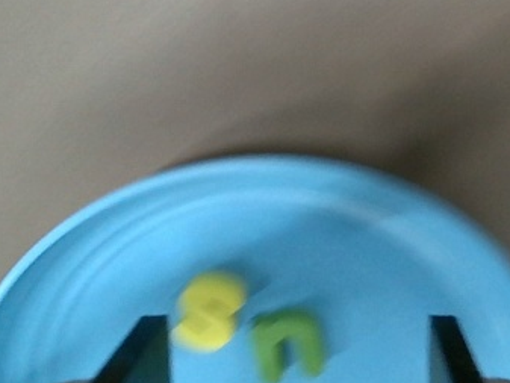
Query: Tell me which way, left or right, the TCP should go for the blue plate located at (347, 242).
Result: right
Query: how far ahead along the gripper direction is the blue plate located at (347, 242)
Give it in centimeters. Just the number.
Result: 3
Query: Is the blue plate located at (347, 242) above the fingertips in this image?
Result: yes
